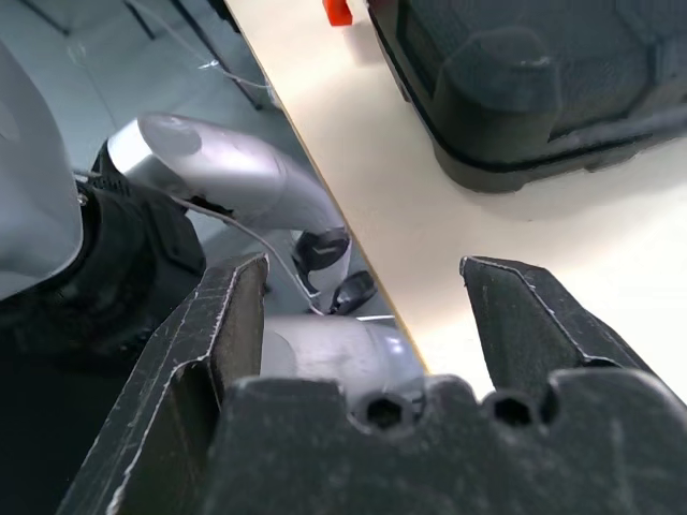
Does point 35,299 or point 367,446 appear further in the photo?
point 35,299

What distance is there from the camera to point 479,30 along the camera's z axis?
0.606ft

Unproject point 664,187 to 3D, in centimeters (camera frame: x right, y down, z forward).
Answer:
(16.9, -3.5, 21.9)

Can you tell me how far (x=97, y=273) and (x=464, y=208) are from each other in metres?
0.208

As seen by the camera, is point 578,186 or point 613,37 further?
point 578,186

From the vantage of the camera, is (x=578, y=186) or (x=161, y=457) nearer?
(x=161, y=457)

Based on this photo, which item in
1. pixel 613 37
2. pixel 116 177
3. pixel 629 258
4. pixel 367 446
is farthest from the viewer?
pixel 116 177

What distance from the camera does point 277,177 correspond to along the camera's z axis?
0.481m

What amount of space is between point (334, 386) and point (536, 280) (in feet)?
0.139

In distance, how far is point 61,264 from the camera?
0.704 feet

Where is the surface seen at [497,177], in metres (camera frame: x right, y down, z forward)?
(0.080, -0.039, 0.216)

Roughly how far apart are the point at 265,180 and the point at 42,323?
10.98 inches

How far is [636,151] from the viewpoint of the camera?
207mm

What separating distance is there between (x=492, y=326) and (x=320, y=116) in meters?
0.229

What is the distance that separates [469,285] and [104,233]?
0.711 ft

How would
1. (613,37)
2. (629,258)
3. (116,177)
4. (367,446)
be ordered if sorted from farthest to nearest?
(116,177)
(629,258)
(613,37)
(367,446)

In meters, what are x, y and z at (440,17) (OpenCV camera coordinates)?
(0.046, -0.109, 0.194)

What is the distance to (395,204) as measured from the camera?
0.248m

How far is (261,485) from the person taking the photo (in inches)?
1.89

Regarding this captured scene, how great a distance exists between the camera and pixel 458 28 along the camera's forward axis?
18.9 cm

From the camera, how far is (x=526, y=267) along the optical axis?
8.2 cm

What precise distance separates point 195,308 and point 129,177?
0.343 m

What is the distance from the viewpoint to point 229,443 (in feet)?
0.171
